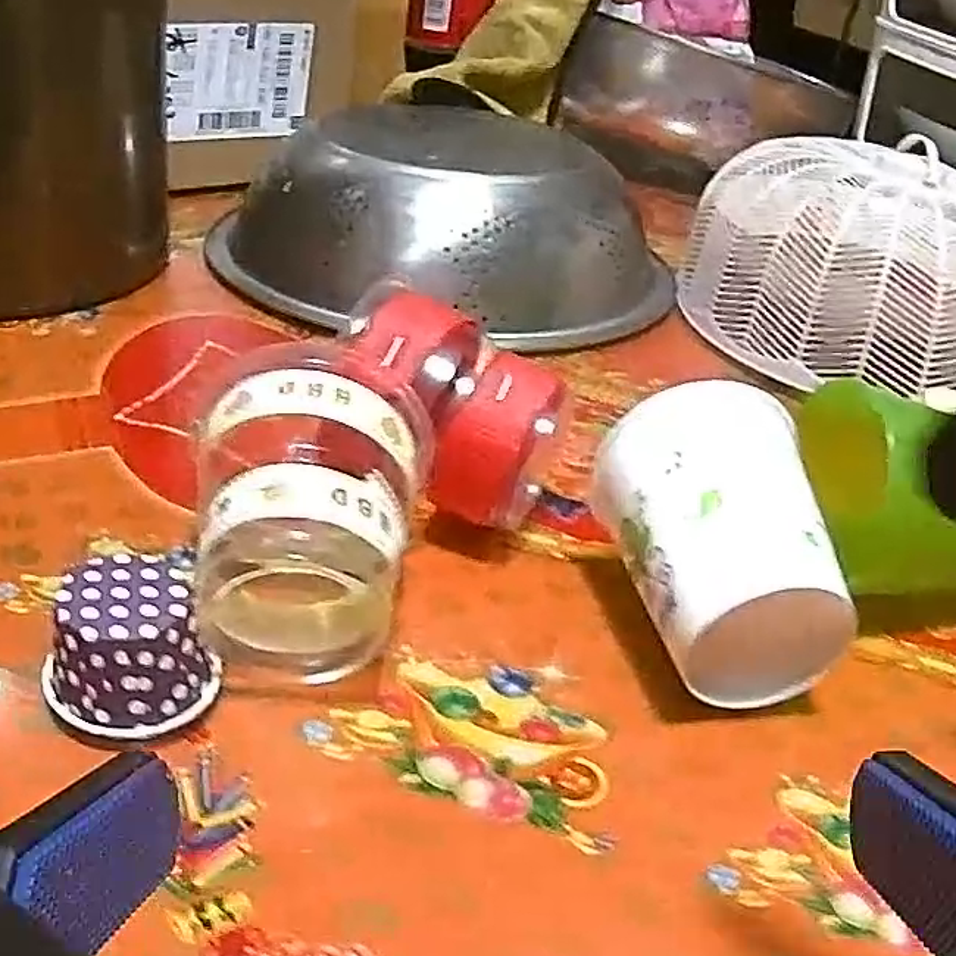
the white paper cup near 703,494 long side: 9.7cm.
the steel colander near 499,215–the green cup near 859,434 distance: 23.2cm.
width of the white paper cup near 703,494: 5.6cm.
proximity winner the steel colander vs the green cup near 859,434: The green cup.
